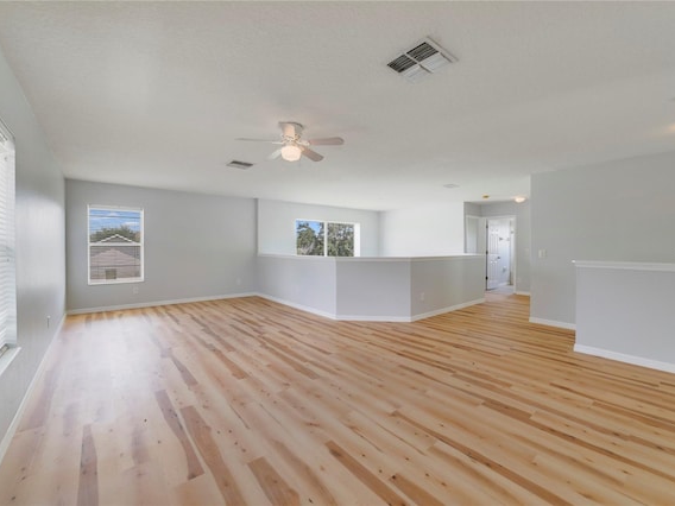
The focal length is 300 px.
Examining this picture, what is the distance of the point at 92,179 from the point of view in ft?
18.2

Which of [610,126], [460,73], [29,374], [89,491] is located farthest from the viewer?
[610,126]

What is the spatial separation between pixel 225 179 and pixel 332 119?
324 centimetres

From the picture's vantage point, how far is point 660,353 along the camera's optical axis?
10.1 feet

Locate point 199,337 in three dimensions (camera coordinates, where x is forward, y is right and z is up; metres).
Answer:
(4.16, -1.89, -1.16)

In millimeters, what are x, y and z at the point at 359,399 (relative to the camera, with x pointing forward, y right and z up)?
(2499, 182, -1209)

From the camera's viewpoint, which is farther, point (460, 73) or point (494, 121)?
point (494, 121)

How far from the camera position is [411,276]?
5.02m

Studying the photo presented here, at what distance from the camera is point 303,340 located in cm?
405

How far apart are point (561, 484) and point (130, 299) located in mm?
7051

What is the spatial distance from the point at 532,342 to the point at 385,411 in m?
2.74

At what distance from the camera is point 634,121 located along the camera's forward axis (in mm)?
2966

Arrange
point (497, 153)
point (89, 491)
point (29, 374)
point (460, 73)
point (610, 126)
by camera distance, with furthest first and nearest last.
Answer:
point (497, 153) → point (610, 126) → point (29, 374) → point (460, 73) → point (89, 491)

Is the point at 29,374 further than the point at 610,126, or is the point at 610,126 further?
the point at 610,126

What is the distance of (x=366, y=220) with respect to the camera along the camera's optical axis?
9.96 meters

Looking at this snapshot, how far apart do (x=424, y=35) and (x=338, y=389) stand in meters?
2.68

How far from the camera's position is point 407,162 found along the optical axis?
442cm

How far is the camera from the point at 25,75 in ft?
7.20

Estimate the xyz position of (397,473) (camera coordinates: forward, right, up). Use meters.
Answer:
(1.68, 0.33, -1.22)

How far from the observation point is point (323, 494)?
1.54 meters

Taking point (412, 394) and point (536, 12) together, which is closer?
point (536, 12)

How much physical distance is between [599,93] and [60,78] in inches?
163

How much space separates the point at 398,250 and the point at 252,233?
453 centimetres
